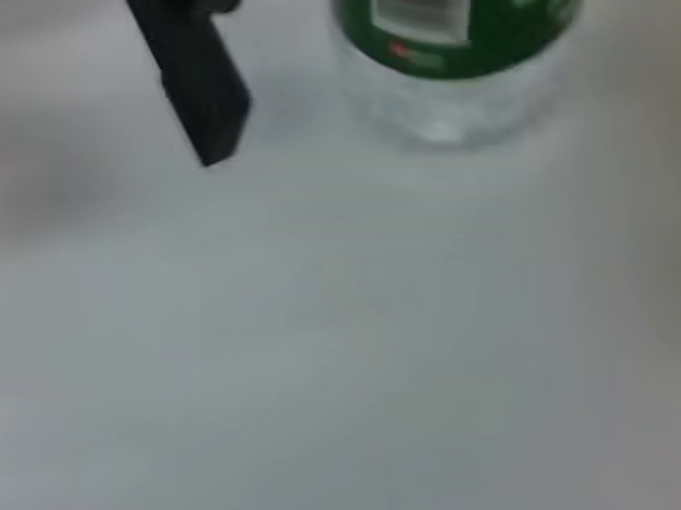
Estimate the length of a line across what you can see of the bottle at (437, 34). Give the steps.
True size ≈ 5.2 cm
Edge pixels: (336, 34), (567, 34)
Size in the image = 567 - 336 = 231 px
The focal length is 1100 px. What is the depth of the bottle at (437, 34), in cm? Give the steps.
Depth = focal length × true size / size in the image = 1100 × 5.2 / 231 = 24.8 cm
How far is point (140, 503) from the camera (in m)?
0.239
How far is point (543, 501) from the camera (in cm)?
23.1
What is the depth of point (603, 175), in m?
0.266
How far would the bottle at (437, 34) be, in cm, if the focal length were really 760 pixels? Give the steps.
Depth = focal length × true size / size in the image = 760 × 5.2 / 231 = 17.1 cm
